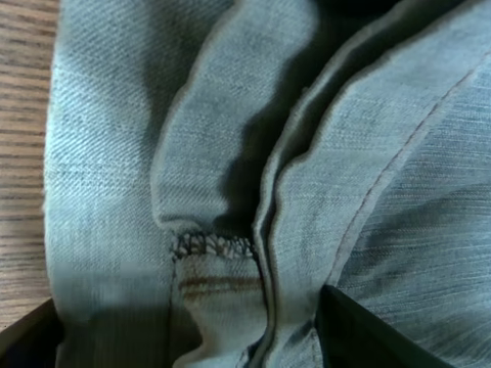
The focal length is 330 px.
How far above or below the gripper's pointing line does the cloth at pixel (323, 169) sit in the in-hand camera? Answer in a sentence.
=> Offset is 3.8 cm up.
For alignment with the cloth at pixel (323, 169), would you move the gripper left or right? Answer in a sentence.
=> I'm going with right.
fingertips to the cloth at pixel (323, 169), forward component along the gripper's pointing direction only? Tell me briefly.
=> About 0.9 cm, forward only.
